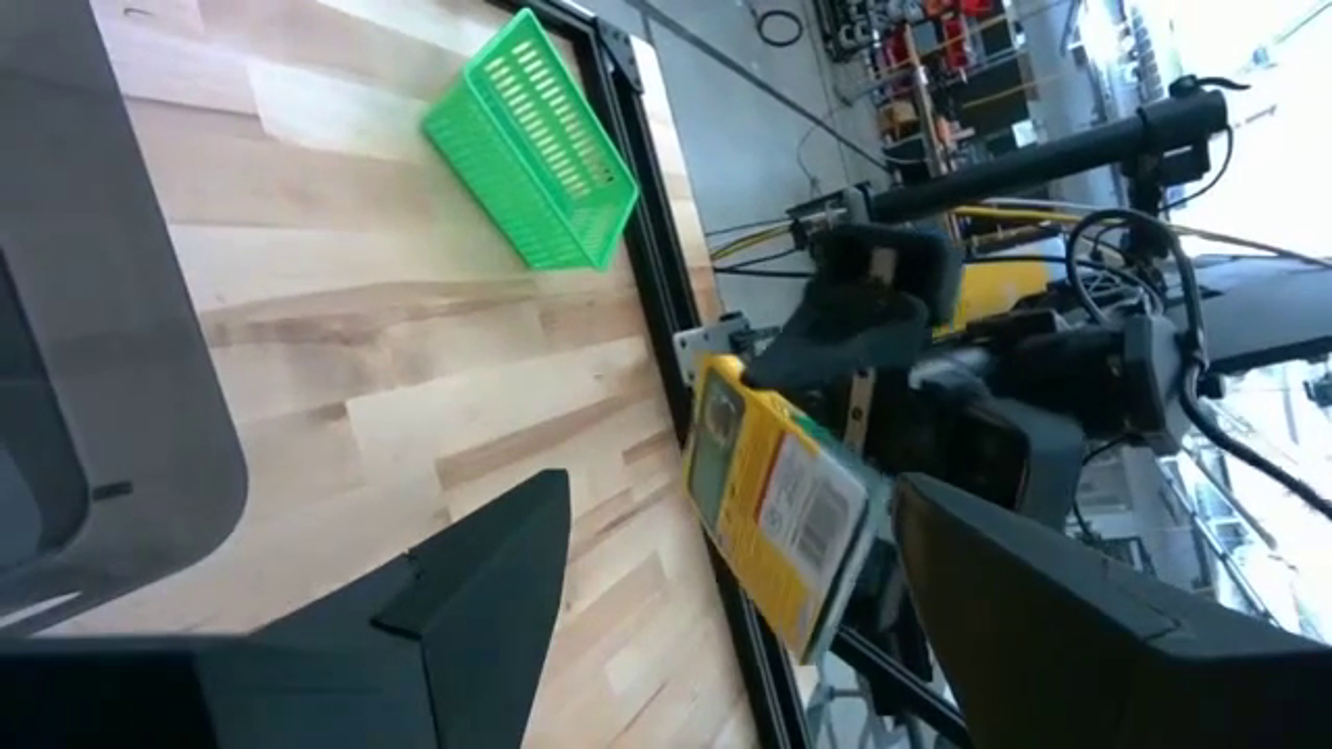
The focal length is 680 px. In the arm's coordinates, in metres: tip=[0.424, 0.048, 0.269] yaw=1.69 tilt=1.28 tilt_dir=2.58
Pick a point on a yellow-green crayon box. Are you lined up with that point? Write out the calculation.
Yellow-green crayon box: at (787, 496)
Spot straight below the gripper: (120, 590)
Error right in the picture ≈ 0.114 m
Error up in the picture ≈ 0.038 m
Picture right, in the arm's axes = (cos(yaw), sin(yaw)) = (cos(1.69), sin(1.69)) = (-0.119, 0.993)
Picture up, in the arm's axes = (-sin(yaw), cos(yaw)) = (-0.993, -0.119)
Move = error right * picture right + error up * picture up = 0.114 * (-0.119, 0.993) + 0.038 * (-0.993, -0.119) = (-0.051, 0.109) m
New position = tip + move = (0.424, 0.048) + (-0.051, 0.109) = (0.373, 0.157) m
Length of the move = sqrt((-0.051)^2 + 0.109^2) = 0.120 m
Lined up (within 0.02 m)? 0.120 >= 0.02, so no
